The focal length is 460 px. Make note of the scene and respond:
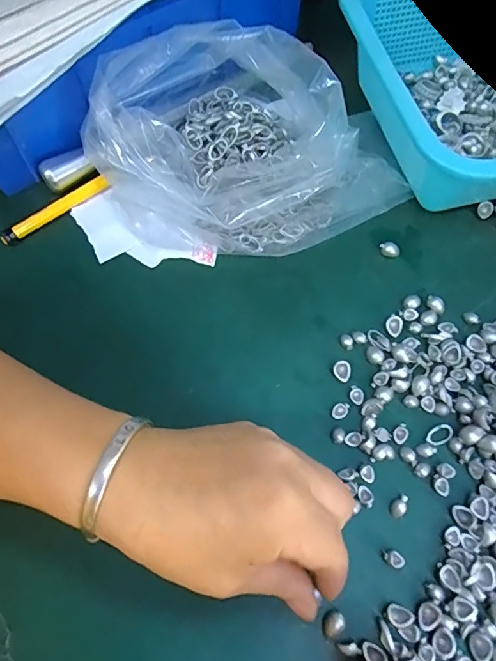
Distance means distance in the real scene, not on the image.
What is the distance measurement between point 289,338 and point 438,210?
142 mm

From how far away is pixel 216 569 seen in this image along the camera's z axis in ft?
0.602

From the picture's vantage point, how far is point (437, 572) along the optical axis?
0.235 metres

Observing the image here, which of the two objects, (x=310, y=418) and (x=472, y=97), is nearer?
(x=310, y=418)

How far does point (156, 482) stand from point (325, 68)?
0.832ft

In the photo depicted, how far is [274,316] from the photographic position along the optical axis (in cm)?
29.8

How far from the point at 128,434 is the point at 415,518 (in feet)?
0.517

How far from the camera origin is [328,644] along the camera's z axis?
0.223 m

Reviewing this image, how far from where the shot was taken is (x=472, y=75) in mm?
366

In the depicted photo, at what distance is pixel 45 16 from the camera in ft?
0.783

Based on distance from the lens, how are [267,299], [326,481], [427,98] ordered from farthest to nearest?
[427,98] > [267,299] > [326,481]

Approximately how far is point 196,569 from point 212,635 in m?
0.067

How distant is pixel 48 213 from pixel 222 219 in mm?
121

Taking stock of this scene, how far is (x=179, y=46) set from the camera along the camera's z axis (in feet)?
0.960

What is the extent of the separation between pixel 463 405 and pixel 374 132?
213mm

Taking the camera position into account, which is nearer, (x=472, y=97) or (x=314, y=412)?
(x=314, y=412)

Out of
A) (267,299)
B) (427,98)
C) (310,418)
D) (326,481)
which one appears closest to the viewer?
(326,481)

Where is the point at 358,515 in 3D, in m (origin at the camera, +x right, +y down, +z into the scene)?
(0.059, 0.099, 0.247)

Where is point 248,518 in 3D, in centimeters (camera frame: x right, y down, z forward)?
(0.0, 7.2, 17.8)

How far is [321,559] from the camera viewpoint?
7.51 inches

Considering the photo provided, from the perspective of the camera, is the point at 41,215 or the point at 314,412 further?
the point at 41,215

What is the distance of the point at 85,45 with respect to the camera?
0.246 meters

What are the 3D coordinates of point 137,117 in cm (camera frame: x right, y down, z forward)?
(-6.6, -12.7, 27.7)
